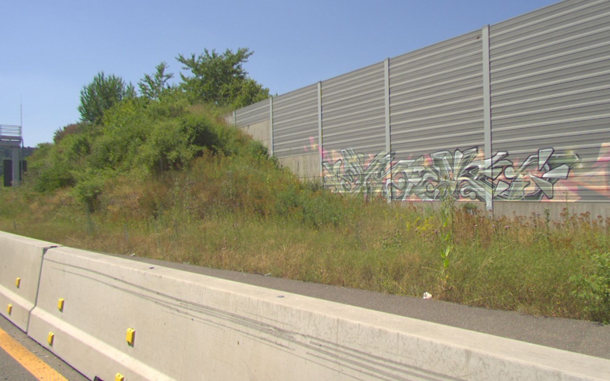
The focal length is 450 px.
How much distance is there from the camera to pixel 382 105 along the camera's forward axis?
1599 centimetres

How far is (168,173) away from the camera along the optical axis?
18159 mm

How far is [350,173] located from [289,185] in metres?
2.46

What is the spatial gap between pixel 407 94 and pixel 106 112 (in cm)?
4248

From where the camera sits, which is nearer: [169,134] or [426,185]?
[426,185]

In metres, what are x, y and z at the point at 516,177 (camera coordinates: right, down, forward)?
(5.83, -0.34, 11.88)

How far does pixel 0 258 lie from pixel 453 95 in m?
11.9

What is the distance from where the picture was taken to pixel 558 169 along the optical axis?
10.9 meters

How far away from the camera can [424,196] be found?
568 inches

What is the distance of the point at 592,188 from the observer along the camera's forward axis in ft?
33.7

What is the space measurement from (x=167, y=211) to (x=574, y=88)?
12.8 metres

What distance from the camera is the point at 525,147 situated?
38.1 ft

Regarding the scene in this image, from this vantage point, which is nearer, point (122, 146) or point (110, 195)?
point (110, 195)

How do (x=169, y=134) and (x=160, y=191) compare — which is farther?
(x=169, y=134)

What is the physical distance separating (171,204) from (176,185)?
1.52m

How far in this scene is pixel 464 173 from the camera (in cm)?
1325

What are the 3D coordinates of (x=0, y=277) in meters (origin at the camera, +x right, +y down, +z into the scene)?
(-3.92, 1.09, 6.04)

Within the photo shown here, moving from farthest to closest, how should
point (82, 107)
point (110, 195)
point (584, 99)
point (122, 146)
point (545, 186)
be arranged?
point (82, 107) → point (122, 146) → point (110, 195) → point (545, 186) → point (584, 99)

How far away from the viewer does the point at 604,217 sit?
8927 mm

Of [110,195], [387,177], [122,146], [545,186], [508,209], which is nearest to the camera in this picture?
[545,186]

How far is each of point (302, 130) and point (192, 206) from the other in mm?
7084

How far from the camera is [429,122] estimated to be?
46.9ft

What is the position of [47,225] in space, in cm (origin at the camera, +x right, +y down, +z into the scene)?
(-989, 132, 1787)
